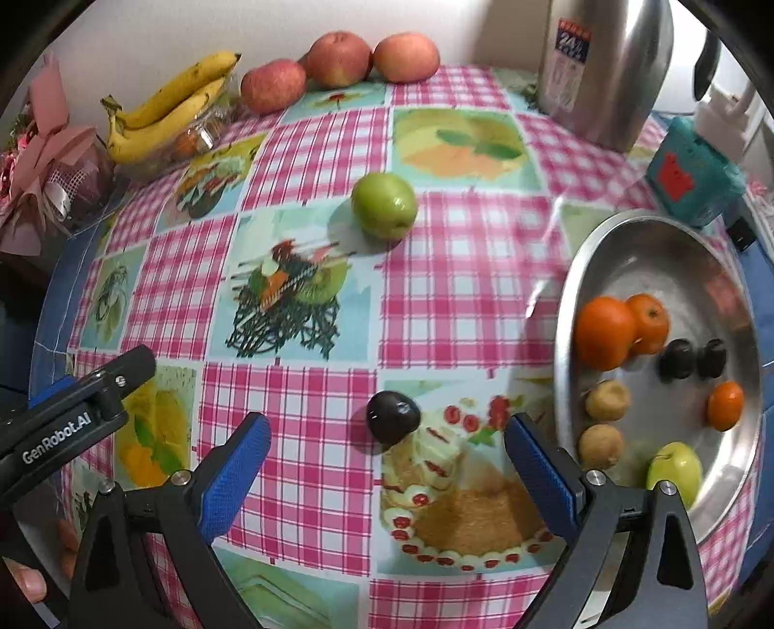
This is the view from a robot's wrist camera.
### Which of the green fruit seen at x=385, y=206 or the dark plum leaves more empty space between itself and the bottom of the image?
the green fruit

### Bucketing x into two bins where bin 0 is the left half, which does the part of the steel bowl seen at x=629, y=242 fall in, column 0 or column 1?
column 1

